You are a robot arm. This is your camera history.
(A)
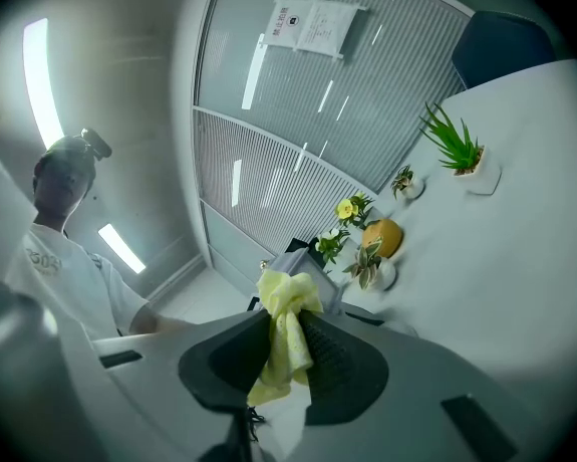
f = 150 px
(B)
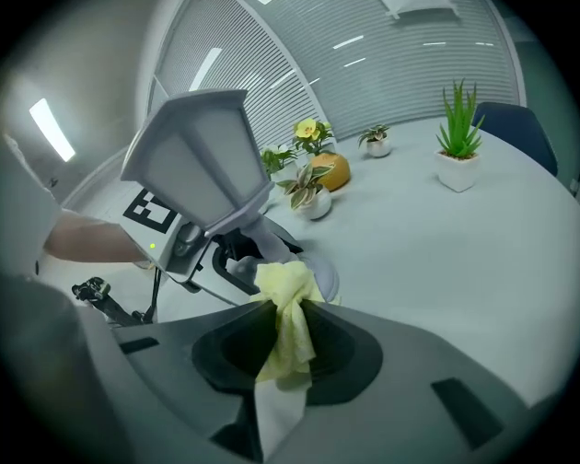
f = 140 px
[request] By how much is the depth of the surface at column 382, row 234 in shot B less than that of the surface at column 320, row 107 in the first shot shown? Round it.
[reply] 21 in
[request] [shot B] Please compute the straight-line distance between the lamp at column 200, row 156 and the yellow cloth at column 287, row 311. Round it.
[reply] around 4 in
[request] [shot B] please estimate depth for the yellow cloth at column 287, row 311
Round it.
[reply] around 4 in
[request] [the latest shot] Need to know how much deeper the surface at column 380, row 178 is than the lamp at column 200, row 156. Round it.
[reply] around 7 in
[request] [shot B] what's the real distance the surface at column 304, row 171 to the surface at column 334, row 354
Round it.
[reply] around 8 in
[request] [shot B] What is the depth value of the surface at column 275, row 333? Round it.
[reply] around 4 in
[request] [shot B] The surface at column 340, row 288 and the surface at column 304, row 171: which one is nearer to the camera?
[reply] the surface at column 340, row 288
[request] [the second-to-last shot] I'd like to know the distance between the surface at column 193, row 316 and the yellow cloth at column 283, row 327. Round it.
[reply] around 145 in
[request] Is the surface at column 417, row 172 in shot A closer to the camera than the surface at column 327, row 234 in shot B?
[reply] nope
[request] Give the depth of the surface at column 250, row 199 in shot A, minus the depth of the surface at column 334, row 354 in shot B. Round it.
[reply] 50 in
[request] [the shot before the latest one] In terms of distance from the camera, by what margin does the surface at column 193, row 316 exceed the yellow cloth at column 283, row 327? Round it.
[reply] around 99 in
